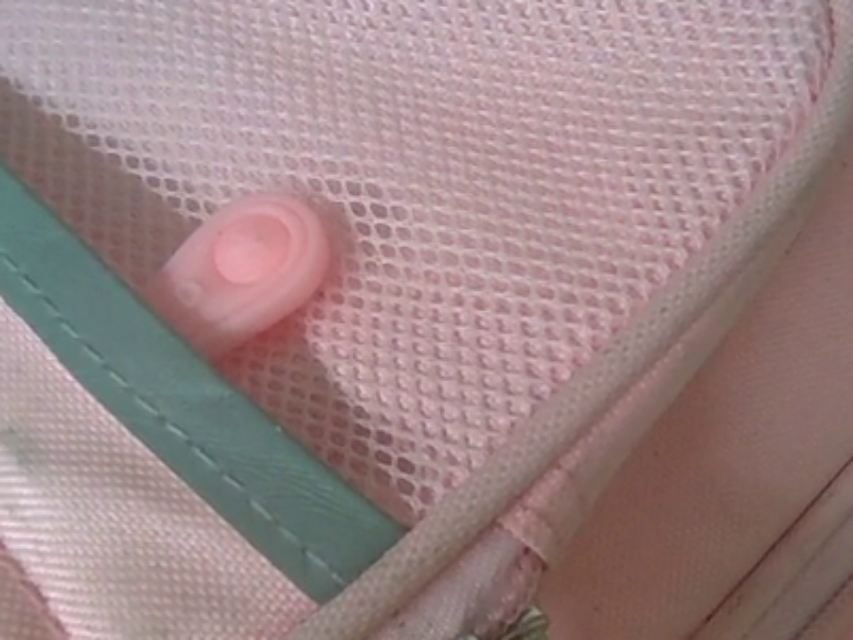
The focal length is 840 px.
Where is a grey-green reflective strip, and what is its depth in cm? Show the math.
Location: (111, 377)
Edges: (48, 345), (114, 275)
Span in pixels = √((114 − 48)² + (345 − 275)²) = 96 px
True span ≈ 1.0 cm
Depth = focal length × true span / span in pixels = 840 × 1.0 / 96 = 8.8 cm
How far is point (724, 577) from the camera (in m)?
0.104
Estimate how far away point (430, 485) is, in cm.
8.8
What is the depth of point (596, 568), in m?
0.102
